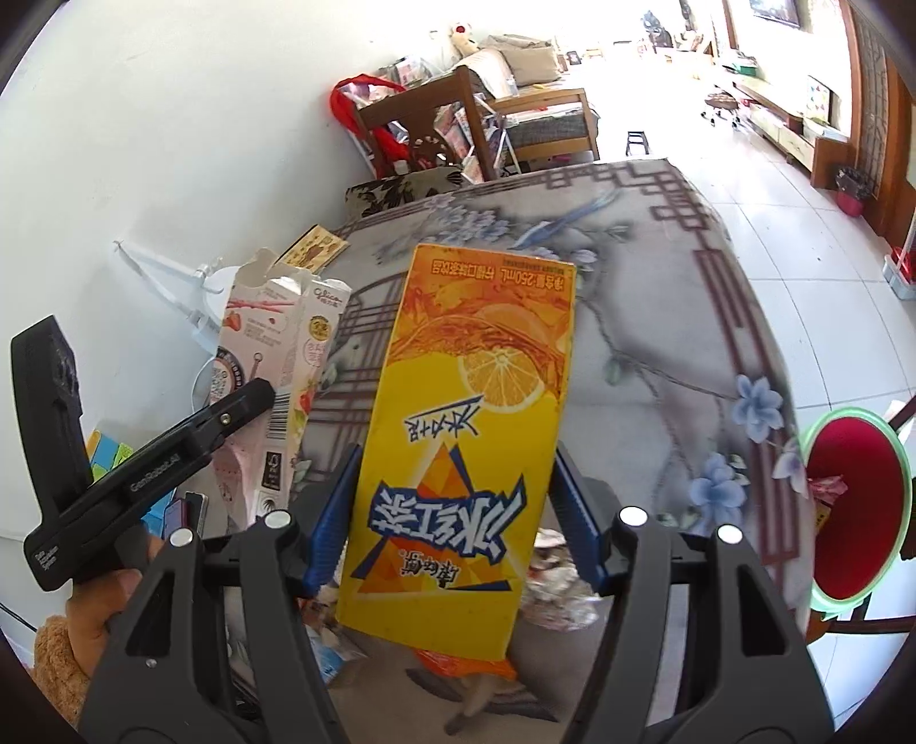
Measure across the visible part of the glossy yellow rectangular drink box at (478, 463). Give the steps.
Physical size: about 5.6 cm
Endpoints: (364, 442), (551, 477)
Size in pixels = sqrt((551 - 364)^2 + (477 - 442)^2) = 190 px
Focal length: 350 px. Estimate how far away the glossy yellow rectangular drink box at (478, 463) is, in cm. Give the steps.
Depth = focal length * physical size / size in pixels = 350 * 5.6 / 190 = 10.3 cm
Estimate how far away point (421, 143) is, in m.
0.924
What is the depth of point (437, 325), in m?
0.111
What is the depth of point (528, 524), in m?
0.090
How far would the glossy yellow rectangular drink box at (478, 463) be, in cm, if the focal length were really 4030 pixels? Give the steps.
Depth = focal length * physical size / size in pixels = 4030 * 5.6 / 190 = 118.8 cm
